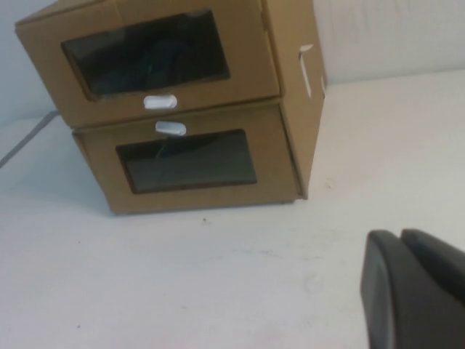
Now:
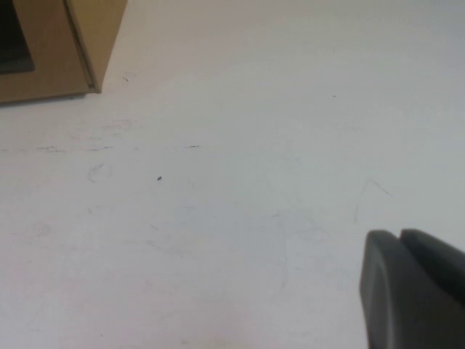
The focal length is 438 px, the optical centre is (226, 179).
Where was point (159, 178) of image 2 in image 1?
hidden
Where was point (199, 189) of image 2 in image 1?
hidden
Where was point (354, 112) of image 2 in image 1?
out of view
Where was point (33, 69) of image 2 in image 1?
[255, 181]
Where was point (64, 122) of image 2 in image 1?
[278, 227]
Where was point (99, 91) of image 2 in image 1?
[306, 198]
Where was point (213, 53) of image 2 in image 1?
[412, 160]
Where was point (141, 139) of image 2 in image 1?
[347, 252]
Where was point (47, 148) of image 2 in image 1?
[267, 252]
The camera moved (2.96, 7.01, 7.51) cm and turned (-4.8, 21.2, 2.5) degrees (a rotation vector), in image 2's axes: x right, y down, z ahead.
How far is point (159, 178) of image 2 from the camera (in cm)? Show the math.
Match in image 1: hidden, so can't triangulate
Estimated depth ≈ 34.8 cm
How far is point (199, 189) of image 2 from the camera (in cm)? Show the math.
Match in image 1: hidden, so can't triangulate
Estimated depth ≈ 33.3 cm
